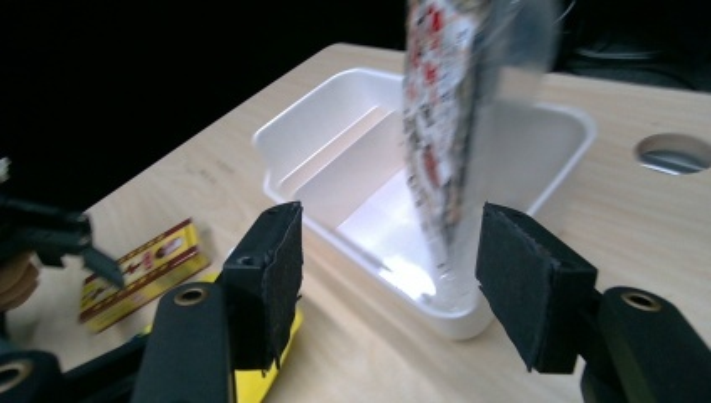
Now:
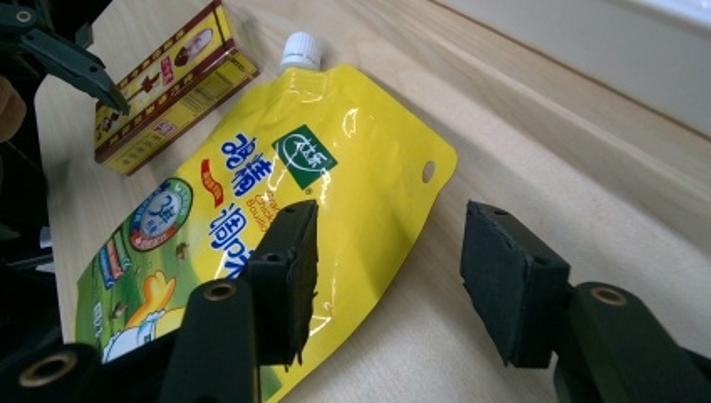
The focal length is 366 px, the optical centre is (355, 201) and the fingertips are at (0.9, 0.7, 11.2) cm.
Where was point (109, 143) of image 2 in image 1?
[94, 309]
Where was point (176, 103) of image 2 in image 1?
[151, 282]
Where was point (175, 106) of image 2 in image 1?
[150, 284]
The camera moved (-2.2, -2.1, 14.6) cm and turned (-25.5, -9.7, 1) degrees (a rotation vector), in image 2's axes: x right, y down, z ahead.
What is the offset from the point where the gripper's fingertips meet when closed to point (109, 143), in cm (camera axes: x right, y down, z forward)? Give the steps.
In image 1: (94, 309)
Lens distortion: small
Without the rotation = (94, 309) rotated by (25.5, 9.7, -1) degrees = (185, 144)
Disparity in x = 185 − 109 = 76 px
Pixels from centre = 185 − 355 = -170 px
Depth = (focal length × move right − pixels from centre × move ahead) ÷ disparity = (366 × (-2.2) − (-170) × 14.6) ÷ 76 = (-805.2 − (-2482)) ÷ 76 = 1676.8 ÷ 76 = 22.1 cm
Right of the camera = (x − centre x) × depth ÷ focal length = (109 − 355) × 22.1 ÷ 366 = -14.9 cm
Down from the camera = (y − centre y) × depth ÷ focal length = (143 − 201) × 22.1 ÷ 366 = -3.5 cm
Offset = (right, down, depth) − fingertips = (-14.9, -3.5, 22.1) − (0.9, 0.7, 11.2) = (-15.8, -4.2, 10.9) cm
Is that point where the fingertips would close? no
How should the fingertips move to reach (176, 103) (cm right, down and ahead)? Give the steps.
In image 1: (151, 282)
Lens distortion: small
Without the rotation = (151, 282) rotated by (25.5, 9.7, -1) degrees = (226, 119)
Disparity in x = 226 − 176 = 50 px
Pixels from centre = 226 − 355 = -129 px
Depth = (focal length × move right − pixels from centre × move ahead) ÷ disparity = (366 × (-2.2) − (-129) × 14.6) ÷ 50 = (-805.2 − (-1883.4)) ÷ 50 = 1078.2 ÷ 50 = 21.6 cm
Right of the camera = (x − centre x) × depth ÷ focal length = (176 − 355) × 21.6 ÷ 366 = -10.6 cm
Down from the camera = (y − centre y) × depth ÷ focal length = (103 − 201) × 21.6 ÷ 366 = -5.8 cm
Offset = (right, down, depth) − fingertips = (-10.6, -5.8, 21.6) − (0.9, 0.7, 11.2) = (-11.5, -6.5, 10.4) cm
Is that point where the fingertips would close? no
